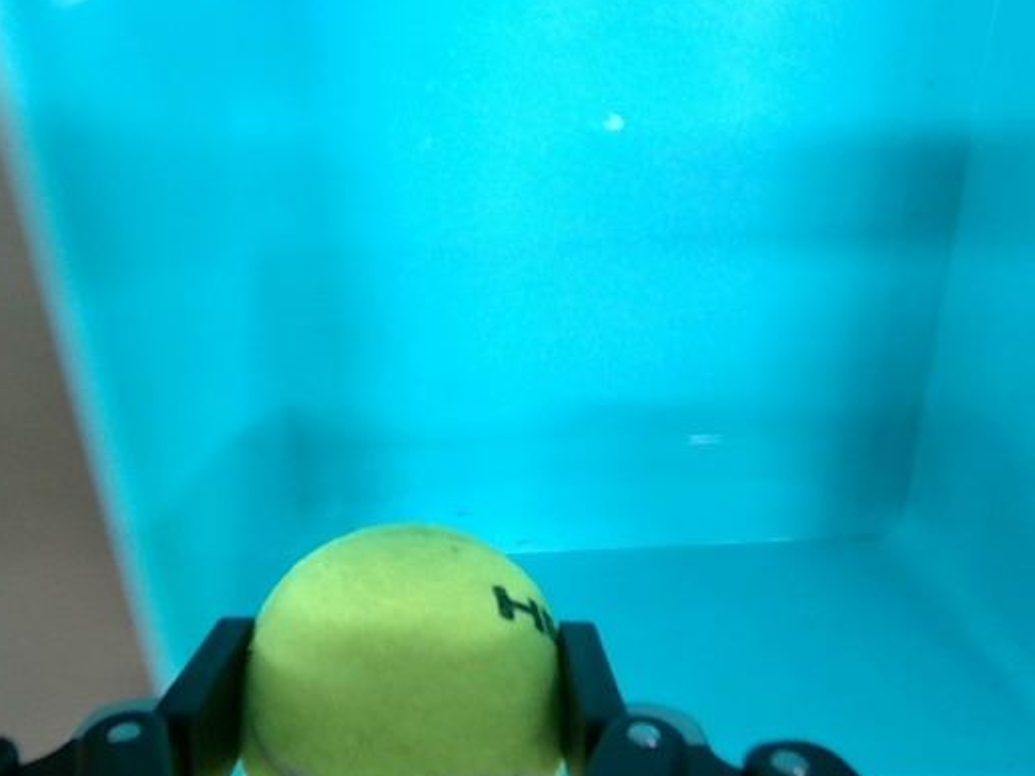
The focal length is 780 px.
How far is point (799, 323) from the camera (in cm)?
26.0
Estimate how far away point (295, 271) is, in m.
0.251
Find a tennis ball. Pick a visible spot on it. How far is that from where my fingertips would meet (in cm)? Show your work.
Where the fingertips would meet: pixel (410, 658), depth ≈ 16.4 cm
Tennis ball: pixel (402, 684), depth ≈ 12.3 cm
Forward = object depth - fingertip depth = 12.3 - 16.4 = -4.1 cm
Right of the fingertips ≈ 0.1 cm
Down from the fingertips ≈ -1.1 cm
Straight-line distance = √(forward² + right² + down²) = √((-4.1)² + 0.1² + (-1.1)²) = 4.2 cm
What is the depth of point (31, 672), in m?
0.324
